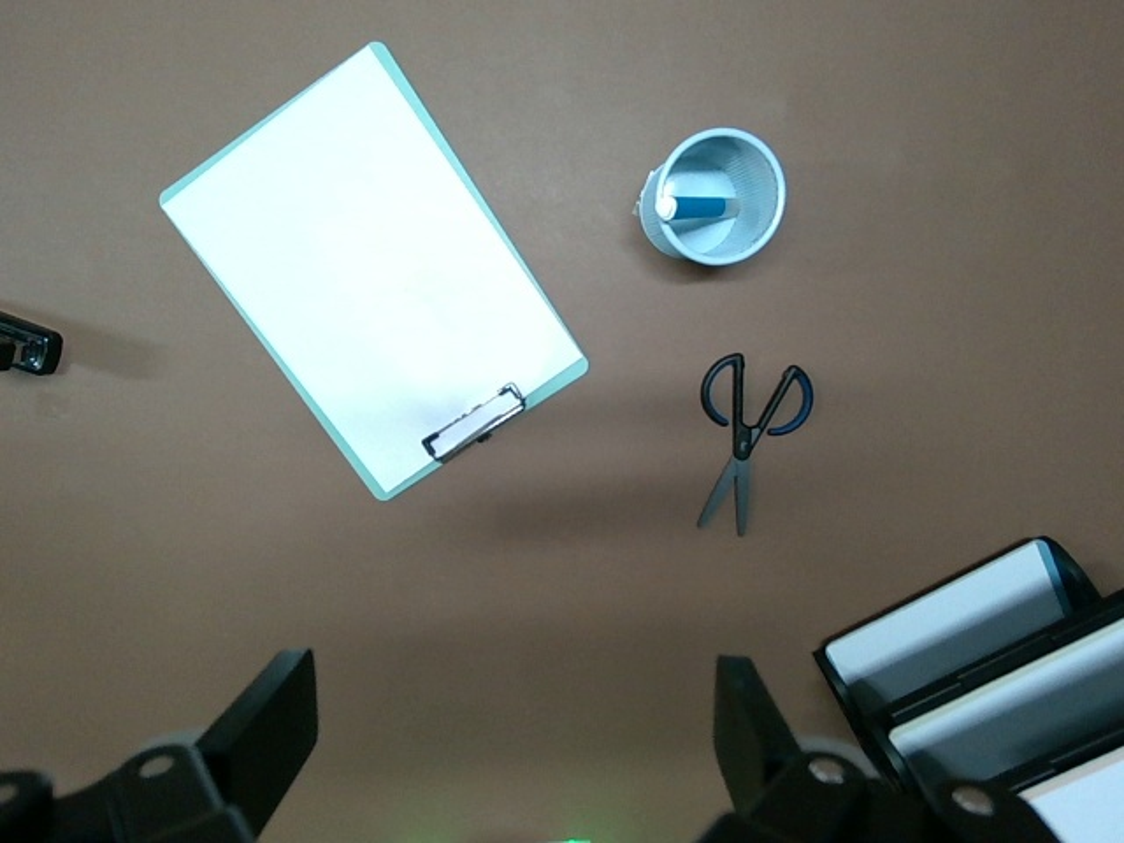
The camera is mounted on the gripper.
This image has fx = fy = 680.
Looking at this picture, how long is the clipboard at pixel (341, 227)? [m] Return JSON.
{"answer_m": 0.309}

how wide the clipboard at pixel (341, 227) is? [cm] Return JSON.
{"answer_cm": 22.0}

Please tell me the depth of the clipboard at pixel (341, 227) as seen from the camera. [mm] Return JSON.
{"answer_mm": 553}

